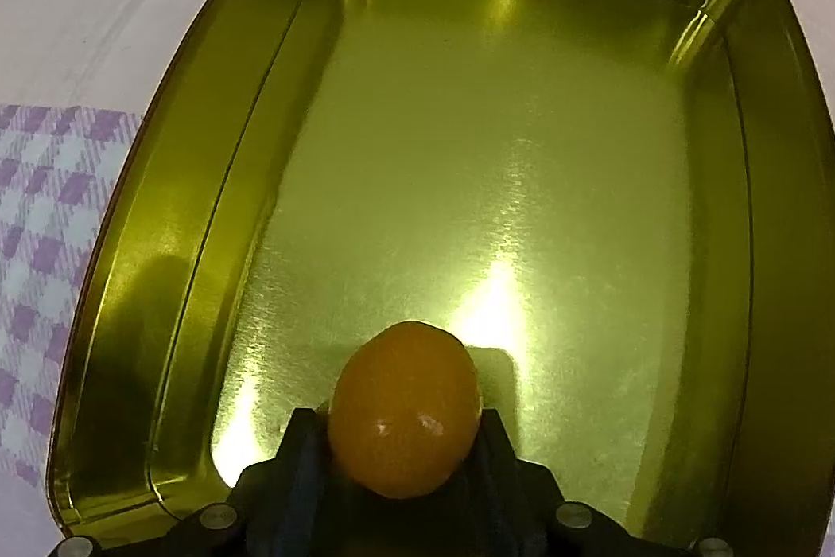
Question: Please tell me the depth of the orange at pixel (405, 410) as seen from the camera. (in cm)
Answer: About 9.9 centimetres.

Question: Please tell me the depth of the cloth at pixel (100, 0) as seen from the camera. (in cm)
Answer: About 17.6 centimetres.

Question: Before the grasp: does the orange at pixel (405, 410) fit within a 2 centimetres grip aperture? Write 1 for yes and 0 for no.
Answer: 0

